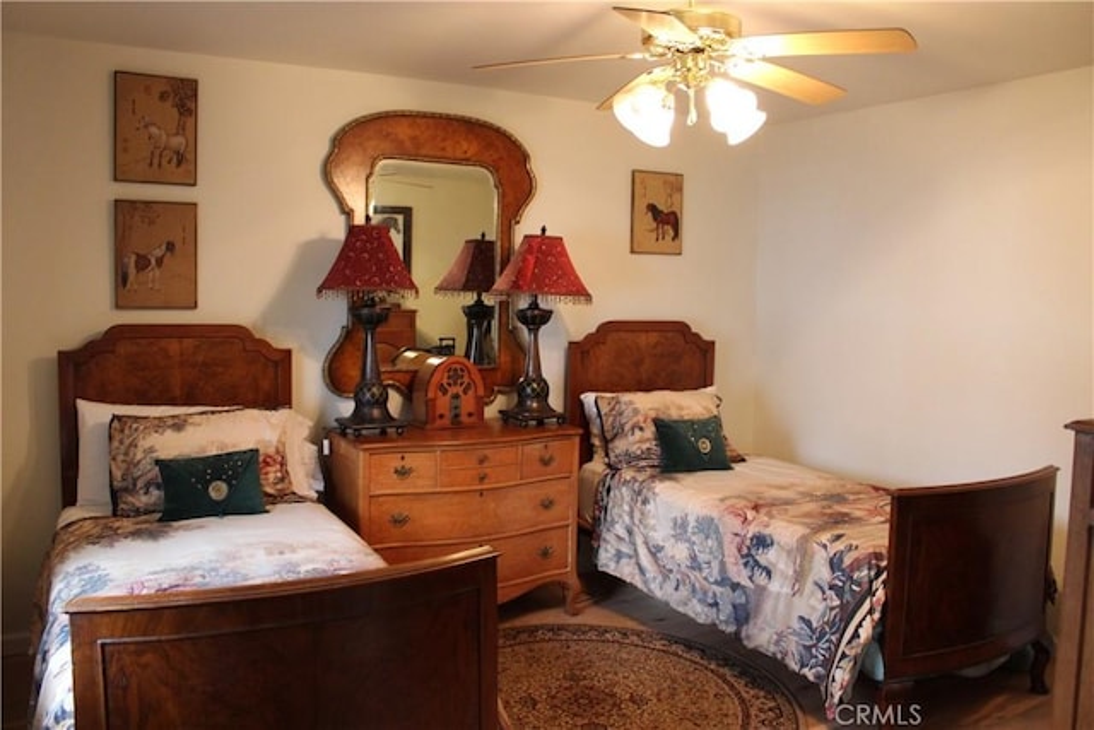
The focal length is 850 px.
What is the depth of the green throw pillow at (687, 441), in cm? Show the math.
Opposite edges: (657, 445), (726, 445)
Actual span ≈ 30.0 cm
Apparent span = 726 − 657 = 69 px
Depth = focal length × actual span / apparent span = 850 × 30.0 / 69 = 369.6 cm
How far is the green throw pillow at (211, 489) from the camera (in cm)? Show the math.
Opposite edges: (162, 491), (261, 480)
Actual span ≈ 32.5 cm
Apparent span = √((261 − 162)² + (491 − 480)²) = 100 px
Depth = focal length × actual span / apparent span = 850 × 32.5 / 100 = 276.2 cm
